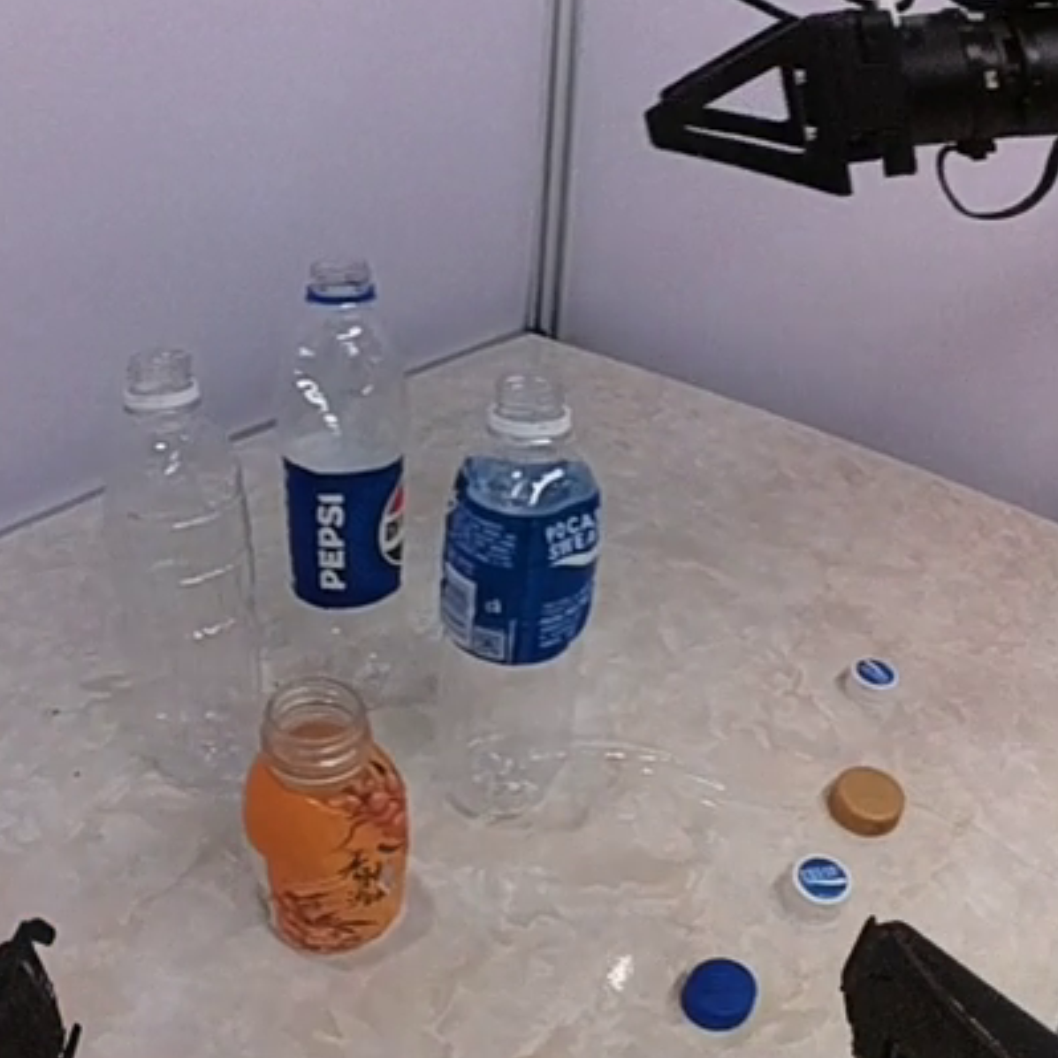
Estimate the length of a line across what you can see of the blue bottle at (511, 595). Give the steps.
Actual size ≈ 6.3 cm
Edges: (440, 589), (590, 602)
Size in pixels = √((590 - 440)² + (602 - 589)²) = 151 px
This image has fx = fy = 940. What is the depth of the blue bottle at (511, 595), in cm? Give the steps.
Distance = focal length × actual size / size in pixels = 940 × 6.3 / 151 = 39.2 cm
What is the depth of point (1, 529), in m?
0.671
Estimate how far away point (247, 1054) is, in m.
0.318
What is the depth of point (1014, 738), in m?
0.475
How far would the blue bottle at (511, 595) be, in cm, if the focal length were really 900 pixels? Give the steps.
Distance = focal length × actual size / size in pixels = 900 × 6.3 / 151 = 37.5 cm
